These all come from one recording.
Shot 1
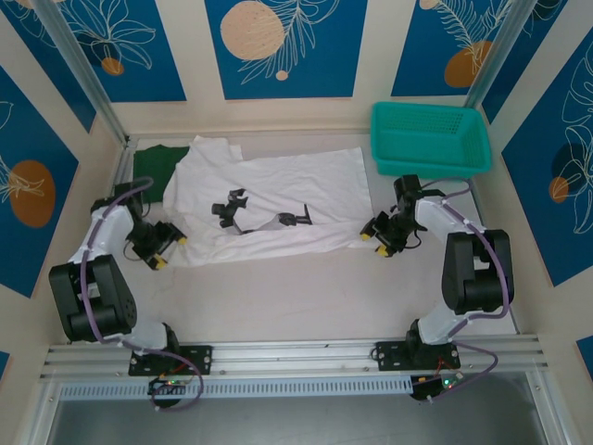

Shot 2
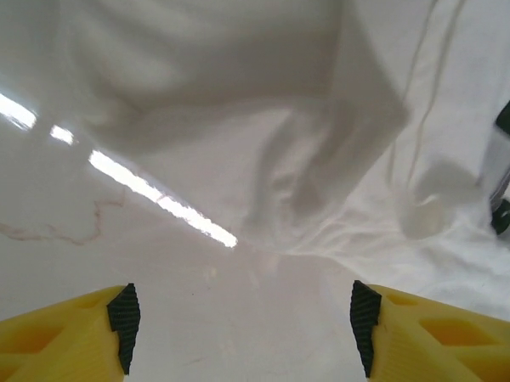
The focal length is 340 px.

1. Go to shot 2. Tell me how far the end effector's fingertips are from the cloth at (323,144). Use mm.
89 millimeters.
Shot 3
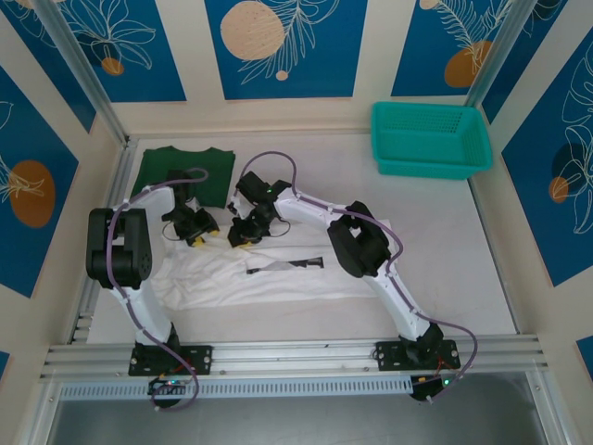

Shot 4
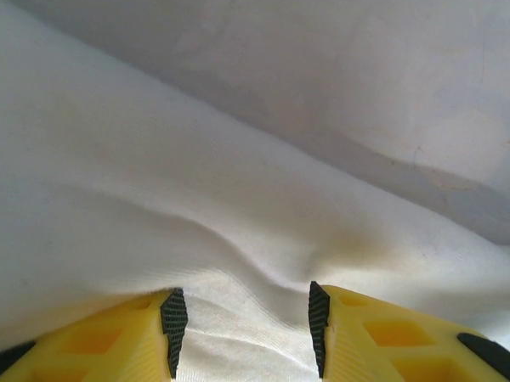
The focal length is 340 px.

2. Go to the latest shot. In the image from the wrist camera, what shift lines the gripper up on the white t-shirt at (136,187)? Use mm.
Left: 24 millimeters, up: 38 millimeters.
